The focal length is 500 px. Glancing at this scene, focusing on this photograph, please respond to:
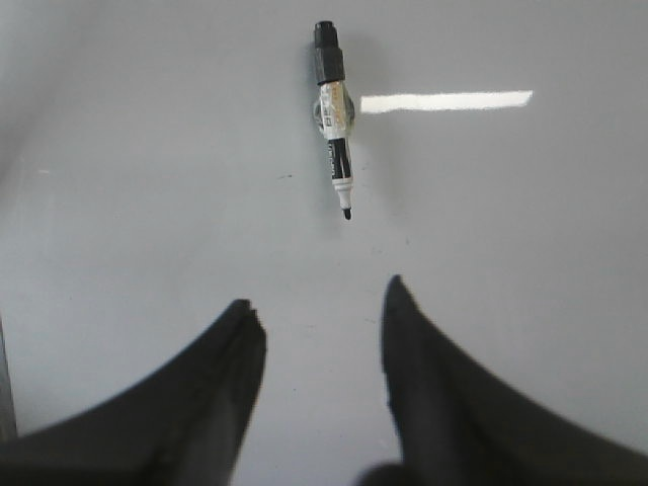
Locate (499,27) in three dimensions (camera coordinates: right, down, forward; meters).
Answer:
(0.125, -0.138, 0.359)

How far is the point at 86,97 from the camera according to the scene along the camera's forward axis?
36.6 cm

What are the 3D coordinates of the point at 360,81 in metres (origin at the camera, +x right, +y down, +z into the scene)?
(0.027, -0.102, 0.366)

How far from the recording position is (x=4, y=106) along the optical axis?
0.367 meters

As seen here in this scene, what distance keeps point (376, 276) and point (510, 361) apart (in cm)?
12.8

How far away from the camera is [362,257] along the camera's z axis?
38.6cm

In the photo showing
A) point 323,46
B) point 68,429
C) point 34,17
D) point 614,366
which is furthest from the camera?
point 614,366

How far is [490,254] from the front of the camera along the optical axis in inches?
15.13

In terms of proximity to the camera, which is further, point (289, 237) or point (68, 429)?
point (289, 237)

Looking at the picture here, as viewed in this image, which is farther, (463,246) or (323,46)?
(463,246)

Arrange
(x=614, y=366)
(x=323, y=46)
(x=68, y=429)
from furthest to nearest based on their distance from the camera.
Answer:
(x=614, y=366) → (x=323, y=46) → (x=68, y=429)

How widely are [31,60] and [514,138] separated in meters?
0.357

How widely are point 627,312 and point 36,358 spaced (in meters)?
0.466

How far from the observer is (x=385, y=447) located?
410 millimetres

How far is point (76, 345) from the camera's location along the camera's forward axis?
397mm

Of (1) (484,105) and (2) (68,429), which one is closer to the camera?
(2) (68,429)

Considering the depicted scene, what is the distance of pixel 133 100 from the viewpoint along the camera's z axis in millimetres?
367

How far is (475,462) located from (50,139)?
386 mm

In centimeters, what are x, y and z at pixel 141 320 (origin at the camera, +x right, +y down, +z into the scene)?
(-14.5, 7.9, 39.4)

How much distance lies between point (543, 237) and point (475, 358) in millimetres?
109

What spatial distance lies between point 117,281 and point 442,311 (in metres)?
0.255

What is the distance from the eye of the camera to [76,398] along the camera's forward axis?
404mm

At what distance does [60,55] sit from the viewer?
14.24 inches
